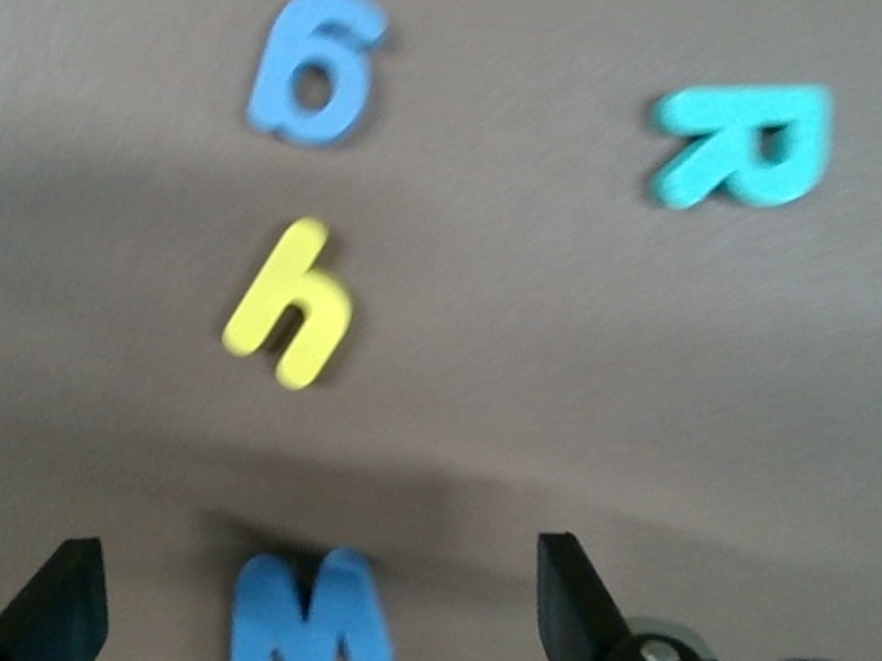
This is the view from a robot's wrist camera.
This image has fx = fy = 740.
> How close are the fingertips to the blue letter near (325,27), distance-wise? Measure in m.
approx. 0.115 m
